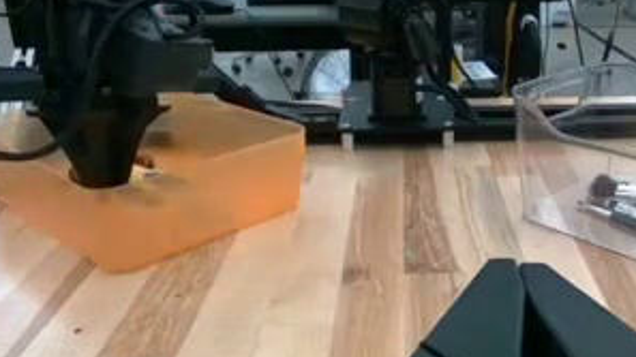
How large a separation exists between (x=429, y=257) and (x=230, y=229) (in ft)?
0.52

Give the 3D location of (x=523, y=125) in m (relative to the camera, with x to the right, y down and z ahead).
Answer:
(0.165, -0.043, 0.542)

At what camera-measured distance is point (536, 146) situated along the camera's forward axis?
53.9cm

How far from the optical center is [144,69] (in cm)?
48.9

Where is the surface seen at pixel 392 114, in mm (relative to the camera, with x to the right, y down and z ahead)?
(82, -69, 752)

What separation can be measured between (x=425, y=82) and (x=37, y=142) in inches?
14.78

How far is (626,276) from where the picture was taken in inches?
17.85

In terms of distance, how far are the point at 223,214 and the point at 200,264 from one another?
47 millimetres

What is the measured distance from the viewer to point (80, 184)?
0.54 metres

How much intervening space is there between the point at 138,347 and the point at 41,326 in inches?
2.84

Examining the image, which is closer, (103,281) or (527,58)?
(103,281)

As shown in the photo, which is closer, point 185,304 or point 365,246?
point 185,304

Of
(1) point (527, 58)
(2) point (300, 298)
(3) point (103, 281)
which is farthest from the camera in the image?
(1) point (527, 58)

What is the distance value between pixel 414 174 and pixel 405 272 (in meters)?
0.19

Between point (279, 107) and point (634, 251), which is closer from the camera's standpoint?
point (634, 251)

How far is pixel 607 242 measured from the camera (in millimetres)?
501

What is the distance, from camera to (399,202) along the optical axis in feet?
1.97

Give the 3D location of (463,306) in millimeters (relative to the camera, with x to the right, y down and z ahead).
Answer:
(18, 16, 85)

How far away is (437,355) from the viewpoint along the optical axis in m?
0.07

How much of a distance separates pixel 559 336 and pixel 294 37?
1171 millimetres

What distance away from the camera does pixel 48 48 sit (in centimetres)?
49.9

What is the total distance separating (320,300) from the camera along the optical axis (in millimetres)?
462

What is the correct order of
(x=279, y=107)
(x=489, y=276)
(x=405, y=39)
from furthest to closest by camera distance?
1. (x=279, y=107)
2. (x=405, y=39)
3. (x=489, y=276)
